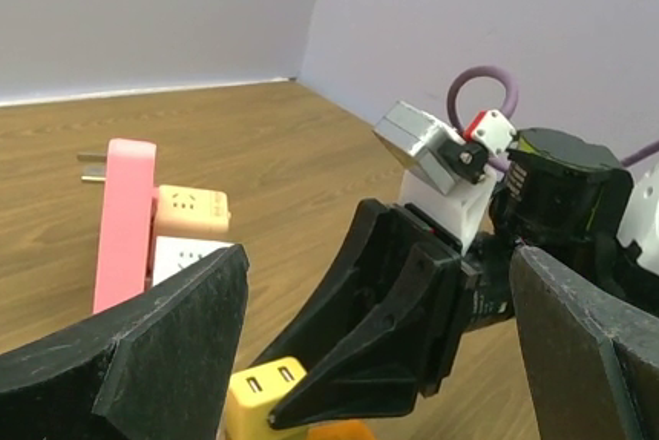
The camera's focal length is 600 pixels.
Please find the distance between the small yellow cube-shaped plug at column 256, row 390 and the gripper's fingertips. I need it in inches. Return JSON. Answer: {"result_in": 7.5}
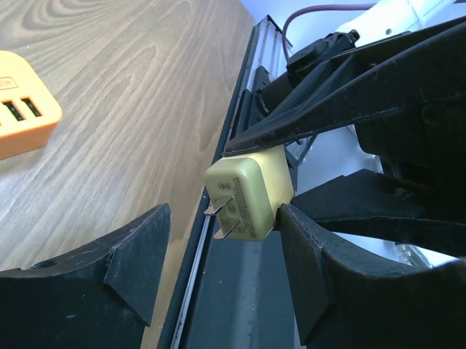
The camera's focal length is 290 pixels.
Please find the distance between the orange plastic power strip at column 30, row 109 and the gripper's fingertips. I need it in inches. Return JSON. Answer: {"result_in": 4.9}
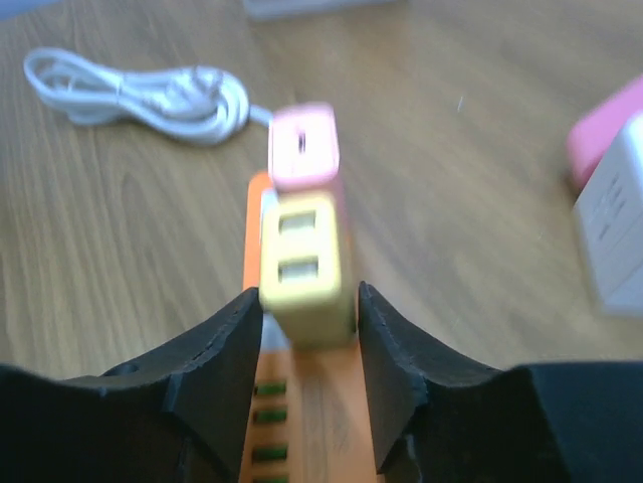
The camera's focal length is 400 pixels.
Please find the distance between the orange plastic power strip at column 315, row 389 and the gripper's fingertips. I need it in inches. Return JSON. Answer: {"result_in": 1.3}
